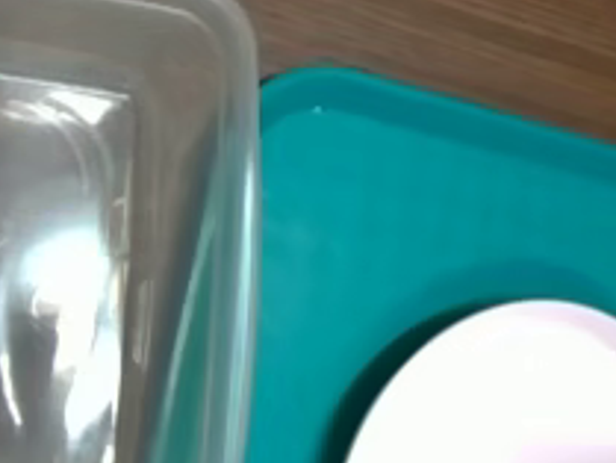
Find the distance between the spot at (x=520, y=128) and the camera.
a) 40.5 cm b) 79.1 cm
-> a
Which object, the spot at (x=198, y=331) or the spot at (x=540, y=92), has more distance to the camera?
a) the spot at (x=198, y=331) b) the spot at (x=540, y=92)
-> b
Estimate the true distance between the spot at (x=476, y=22) and the spot at (x=364, y=299).
a) 33.4 cm b) 8.4 cm c) 21.1 cm d) 13.3 cm
-> d
Find out if the spot at (x=308, y=399) is farther than 20 cm from the camera
a) Yes b) No
-> a
Tell me the distance from the viewpoint to the spot at (x=364, y=299).
a) 38.8 cm b) 56.4 cm
-> a
